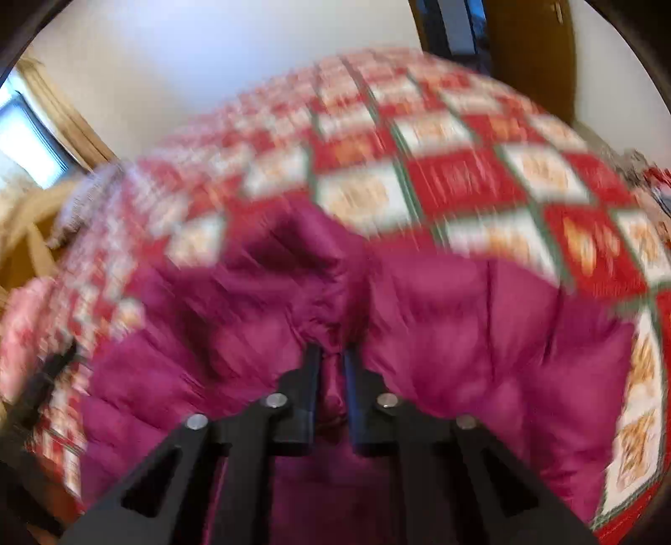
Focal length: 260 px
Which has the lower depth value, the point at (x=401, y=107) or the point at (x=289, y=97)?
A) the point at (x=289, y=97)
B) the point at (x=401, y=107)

B

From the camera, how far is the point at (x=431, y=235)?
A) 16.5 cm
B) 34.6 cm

A

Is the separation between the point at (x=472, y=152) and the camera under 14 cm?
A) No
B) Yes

A

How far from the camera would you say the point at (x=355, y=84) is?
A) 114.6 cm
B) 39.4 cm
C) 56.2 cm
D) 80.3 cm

B

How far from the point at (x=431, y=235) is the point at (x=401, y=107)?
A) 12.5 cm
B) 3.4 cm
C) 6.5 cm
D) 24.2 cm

D

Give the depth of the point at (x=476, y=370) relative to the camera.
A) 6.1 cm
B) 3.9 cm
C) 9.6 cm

C

